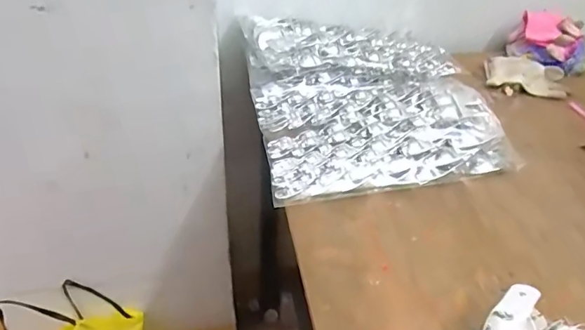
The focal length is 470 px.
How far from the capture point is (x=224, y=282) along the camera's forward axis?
98.0 centimetres

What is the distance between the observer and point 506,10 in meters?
1.059

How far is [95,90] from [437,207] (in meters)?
0.487

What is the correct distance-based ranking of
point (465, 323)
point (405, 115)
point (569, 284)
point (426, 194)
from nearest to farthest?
point (465, 323), point (569, 284), point (426, 194), point (405, 115)

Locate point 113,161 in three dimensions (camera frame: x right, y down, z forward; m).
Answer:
(-0.287, -0.006, 0.753)

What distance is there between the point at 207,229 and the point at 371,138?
43.9 cm

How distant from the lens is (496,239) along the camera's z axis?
1.643ft

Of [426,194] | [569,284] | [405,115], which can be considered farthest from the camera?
[405,115]

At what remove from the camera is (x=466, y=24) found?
1114mm

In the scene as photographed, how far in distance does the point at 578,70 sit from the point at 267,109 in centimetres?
56.7

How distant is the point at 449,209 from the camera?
52.9 cm

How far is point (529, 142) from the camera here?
0.671 m

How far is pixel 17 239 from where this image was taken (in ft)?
2.660

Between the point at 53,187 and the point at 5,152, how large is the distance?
9.2 cm

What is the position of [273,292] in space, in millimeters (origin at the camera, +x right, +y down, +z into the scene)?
(-49, 322, 1185)

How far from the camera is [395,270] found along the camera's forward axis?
0.459 m

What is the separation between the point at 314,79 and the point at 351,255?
30.4 cm

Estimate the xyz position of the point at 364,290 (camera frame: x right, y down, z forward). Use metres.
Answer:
(0.067, 0.117, 0.439)

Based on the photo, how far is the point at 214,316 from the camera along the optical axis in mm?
1013

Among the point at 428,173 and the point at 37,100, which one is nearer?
the point at 428,173

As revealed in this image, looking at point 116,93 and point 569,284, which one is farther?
point 116,93

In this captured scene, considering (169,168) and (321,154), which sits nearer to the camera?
(321,154)

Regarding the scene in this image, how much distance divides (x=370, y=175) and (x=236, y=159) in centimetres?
51.6
